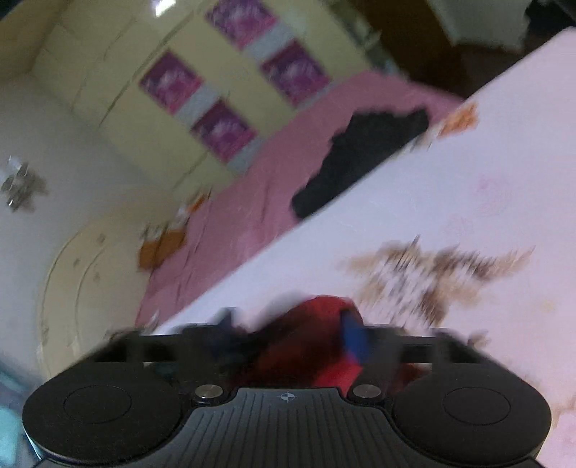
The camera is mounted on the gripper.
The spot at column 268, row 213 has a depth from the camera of 113.1 cm.
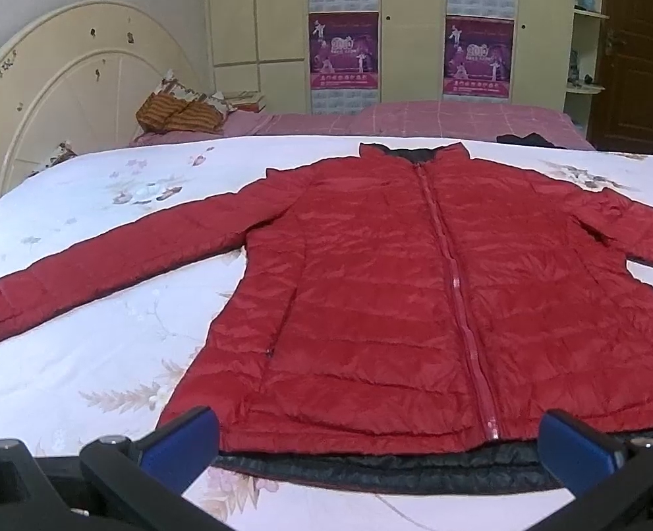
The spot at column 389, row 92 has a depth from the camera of 277.7 cm.
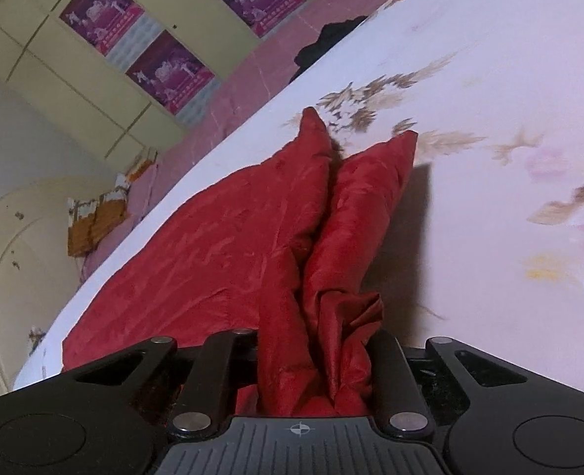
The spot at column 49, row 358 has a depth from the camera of 57.6 cm.
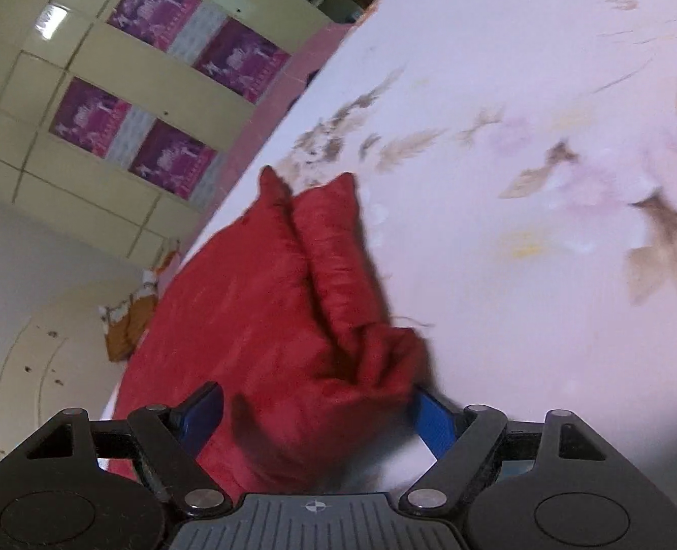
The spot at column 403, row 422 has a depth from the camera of 13.4 cm.
